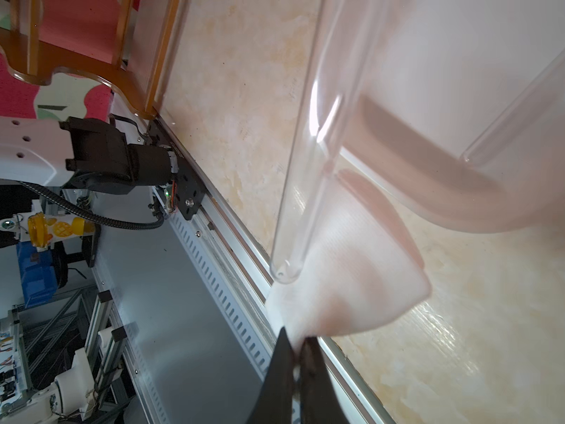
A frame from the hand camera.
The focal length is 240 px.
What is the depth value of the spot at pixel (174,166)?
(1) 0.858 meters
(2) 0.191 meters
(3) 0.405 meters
3
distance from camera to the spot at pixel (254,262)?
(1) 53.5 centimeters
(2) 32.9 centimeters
2
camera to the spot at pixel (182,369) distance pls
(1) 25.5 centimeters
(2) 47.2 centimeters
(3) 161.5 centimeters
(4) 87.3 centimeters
2
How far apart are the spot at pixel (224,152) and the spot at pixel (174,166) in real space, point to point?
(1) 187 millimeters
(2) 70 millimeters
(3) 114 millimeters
3
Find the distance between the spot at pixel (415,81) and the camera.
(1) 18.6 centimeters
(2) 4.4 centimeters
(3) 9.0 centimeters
1
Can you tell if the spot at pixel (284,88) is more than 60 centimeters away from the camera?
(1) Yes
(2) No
2
